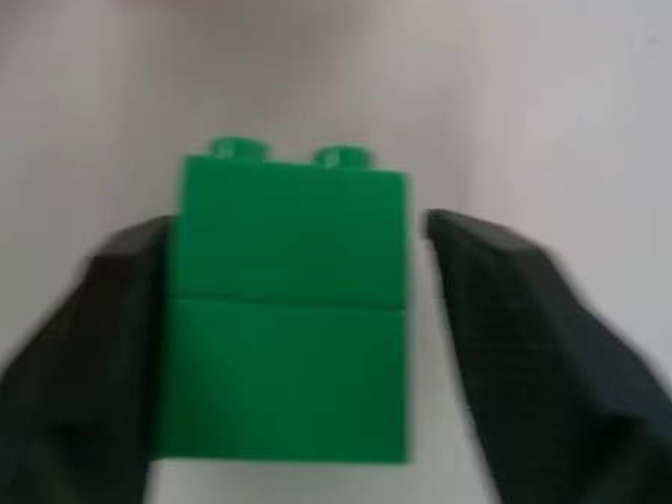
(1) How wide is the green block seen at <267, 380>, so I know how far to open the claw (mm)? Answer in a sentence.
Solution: For the green block seen at <267, 380>, the width is 20 mm.
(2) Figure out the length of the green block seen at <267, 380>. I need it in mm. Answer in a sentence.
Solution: Measured along its longest side, the green block seen at <267, 380> is about 33 mm.
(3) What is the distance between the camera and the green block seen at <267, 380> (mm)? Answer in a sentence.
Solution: The estimated depth of the green block seen at <267, 380> from the camera is 80 mm.
